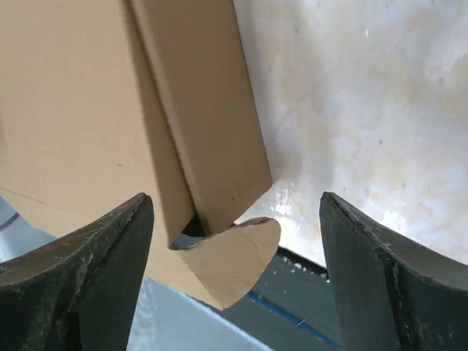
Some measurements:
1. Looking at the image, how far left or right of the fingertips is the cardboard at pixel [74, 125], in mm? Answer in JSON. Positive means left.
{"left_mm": 93}
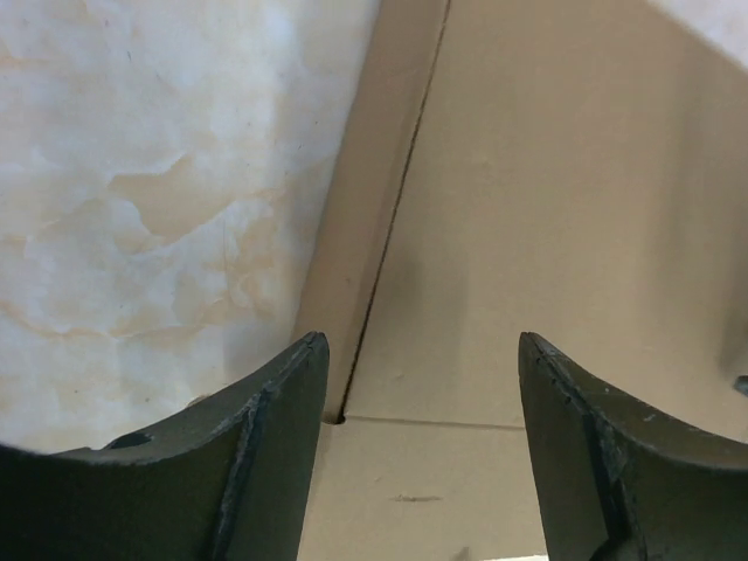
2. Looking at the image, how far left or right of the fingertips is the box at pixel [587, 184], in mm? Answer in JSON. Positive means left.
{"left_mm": -65}
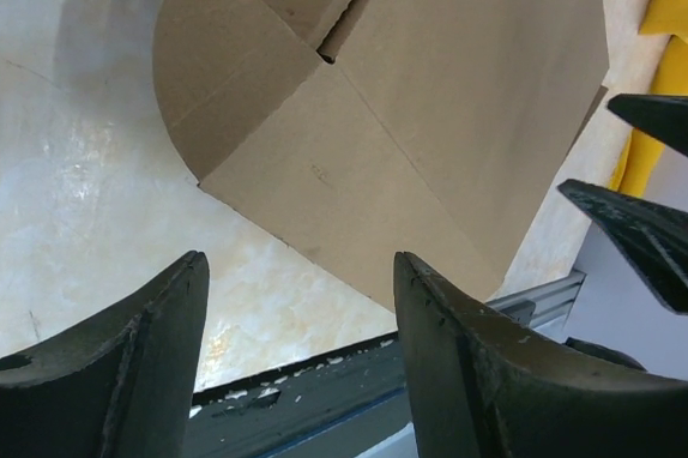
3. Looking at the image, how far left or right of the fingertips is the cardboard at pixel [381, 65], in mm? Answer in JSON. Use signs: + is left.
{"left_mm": -29}
